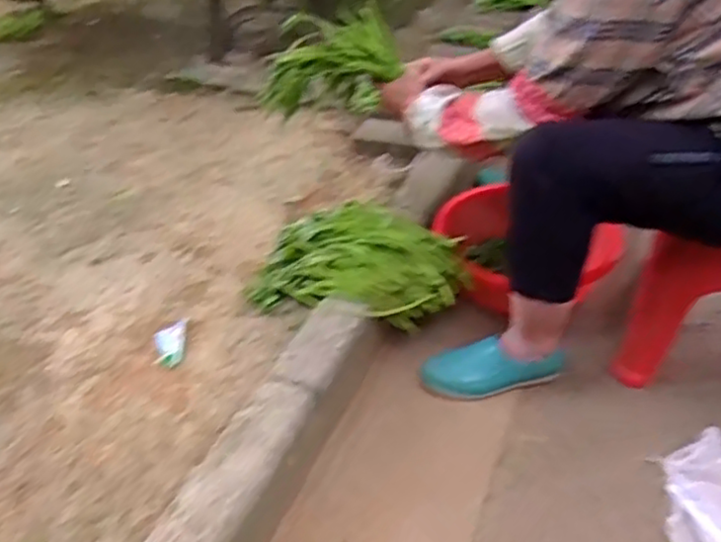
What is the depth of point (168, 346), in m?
1.200
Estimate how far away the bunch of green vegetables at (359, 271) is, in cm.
124.0
